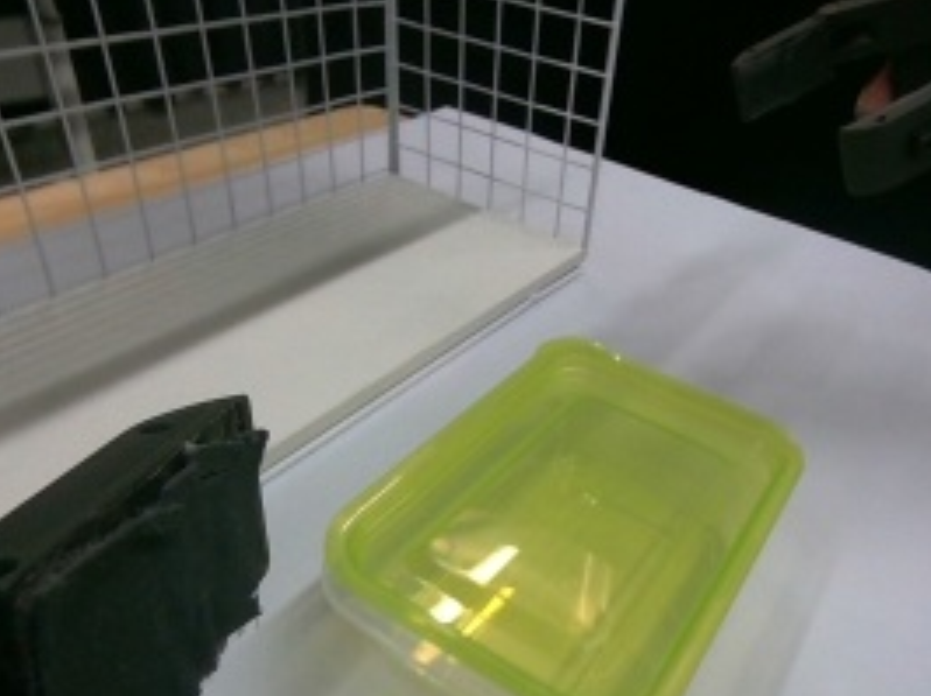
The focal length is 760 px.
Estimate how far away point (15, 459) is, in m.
0.273
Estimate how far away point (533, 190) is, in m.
0.554
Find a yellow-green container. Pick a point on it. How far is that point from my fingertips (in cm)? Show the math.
Where the fingertips would meet: at (628, 453), depth ≈ 11.4 cm
Yellow-green container: at (540, 557), depth ≈ 28.6 cm
Ahead = object depth - fingertip depth = 28.6 - 11.4 = 17.2 cm
Right of the fingertips ≈ -1.8 cm
Down from the fingertips ≈ 5.1 cm
Straight-line distance = sqrt(ahead^2 + right^2 + down^2) = sqrt(17.2^2 + (-1.8)^2 + 5.1^2) = 18.0 cm
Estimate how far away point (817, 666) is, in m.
0.264
